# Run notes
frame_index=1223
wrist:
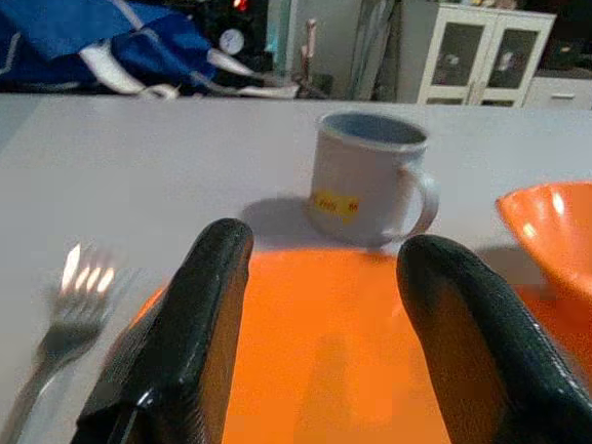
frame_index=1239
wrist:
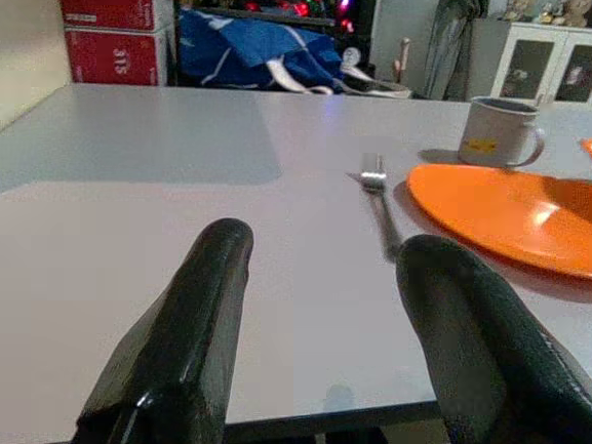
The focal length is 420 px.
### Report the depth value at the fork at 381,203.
about 41.4cm

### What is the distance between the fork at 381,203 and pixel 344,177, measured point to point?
about 6.7cm

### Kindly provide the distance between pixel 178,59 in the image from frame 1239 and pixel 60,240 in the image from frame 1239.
about 69.8cm

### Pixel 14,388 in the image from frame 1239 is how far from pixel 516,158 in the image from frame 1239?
about 54.5cm

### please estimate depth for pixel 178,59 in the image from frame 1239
about 89.9cm

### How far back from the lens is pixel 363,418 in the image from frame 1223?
about 18.1cm

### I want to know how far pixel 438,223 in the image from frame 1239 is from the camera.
about 38.0cm

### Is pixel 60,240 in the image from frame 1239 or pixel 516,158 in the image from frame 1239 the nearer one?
pixel 60,240 in the image from frame 1239

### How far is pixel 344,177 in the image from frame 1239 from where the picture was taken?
about 46.5cm

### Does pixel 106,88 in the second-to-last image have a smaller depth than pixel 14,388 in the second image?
no

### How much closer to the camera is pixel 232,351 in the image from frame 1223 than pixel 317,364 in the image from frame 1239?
14.2cm

